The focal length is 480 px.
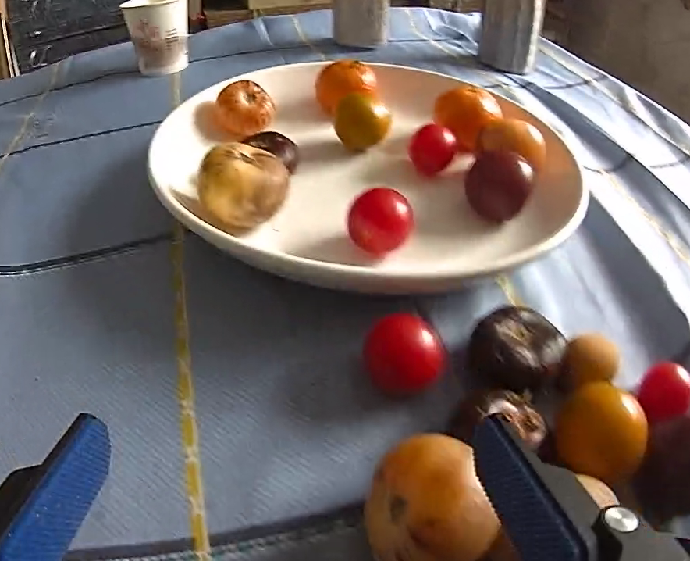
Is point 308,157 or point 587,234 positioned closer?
point 587,234

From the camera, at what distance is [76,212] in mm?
265

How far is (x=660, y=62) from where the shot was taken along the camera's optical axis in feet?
4.04

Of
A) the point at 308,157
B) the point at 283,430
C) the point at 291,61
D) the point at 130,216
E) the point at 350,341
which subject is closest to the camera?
the point at 283,430

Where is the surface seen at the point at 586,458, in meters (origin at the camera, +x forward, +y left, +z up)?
(0.138, -0.082, -0.058)

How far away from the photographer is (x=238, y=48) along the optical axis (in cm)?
50.4

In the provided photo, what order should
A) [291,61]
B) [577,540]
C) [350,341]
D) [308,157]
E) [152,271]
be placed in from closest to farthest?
[577,540] → [350,341] → [152,271] → [308,157] → [291,61]

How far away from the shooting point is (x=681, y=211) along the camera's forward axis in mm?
286

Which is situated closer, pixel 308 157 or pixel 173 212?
pixel 173 212

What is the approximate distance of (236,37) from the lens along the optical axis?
1.742ft

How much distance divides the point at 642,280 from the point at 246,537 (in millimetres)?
235

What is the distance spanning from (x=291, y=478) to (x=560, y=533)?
10.7 centimetres

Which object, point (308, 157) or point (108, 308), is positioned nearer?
point (108, 308)

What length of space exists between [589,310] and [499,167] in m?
0.09

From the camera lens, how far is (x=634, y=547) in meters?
0.06

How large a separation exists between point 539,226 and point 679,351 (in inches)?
3.92

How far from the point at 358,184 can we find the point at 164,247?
117 mm

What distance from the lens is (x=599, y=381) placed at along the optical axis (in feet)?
0.57

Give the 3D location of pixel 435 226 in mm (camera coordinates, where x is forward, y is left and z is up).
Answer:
(250, -48, 28)

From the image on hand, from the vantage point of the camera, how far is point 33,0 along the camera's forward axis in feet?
3.05

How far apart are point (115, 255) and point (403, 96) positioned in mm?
246

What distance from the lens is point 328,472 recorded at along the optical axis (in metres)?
0.16

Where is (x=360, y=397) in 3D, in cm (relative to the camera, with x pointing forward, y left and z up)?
(18.3, -0.6, -4.5)
